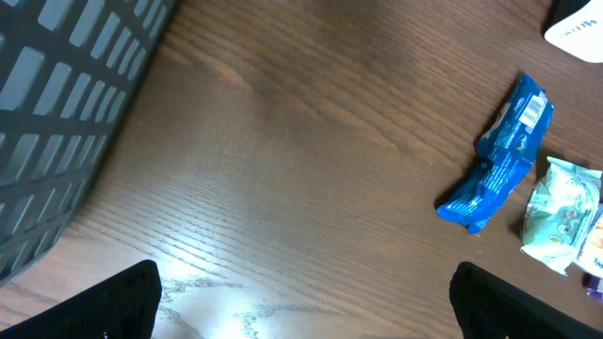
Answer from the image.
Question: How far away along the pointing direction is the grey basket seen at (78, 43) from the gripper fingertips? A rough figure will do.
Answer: Approximately 11 centimeters.

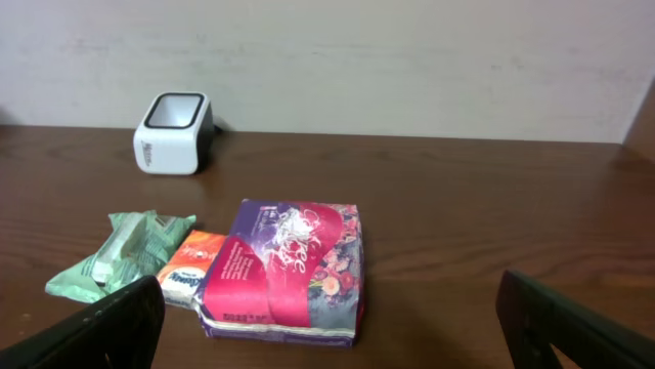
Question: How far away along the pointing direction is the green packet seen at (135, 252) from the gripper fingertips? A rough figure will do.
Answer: Approximately 16 centimeters.

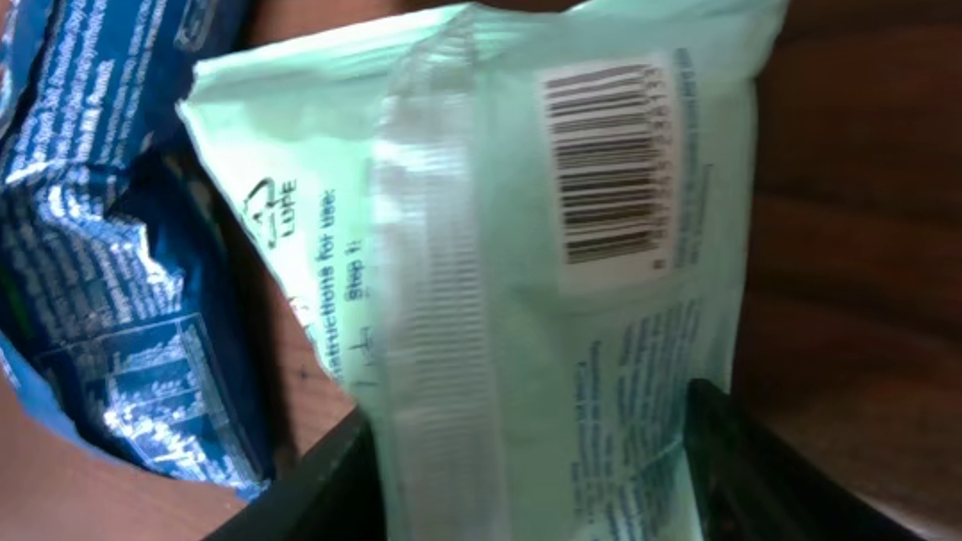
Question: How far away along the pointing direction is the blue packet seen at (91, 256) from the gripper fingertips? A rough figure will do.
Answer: Approximately 3 centimeters.

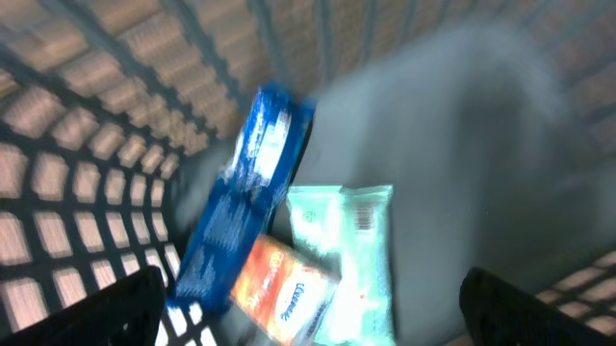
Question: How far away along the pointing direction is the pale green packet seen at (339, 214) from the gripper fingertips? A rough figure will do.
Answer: Approximately 14 centimeters.

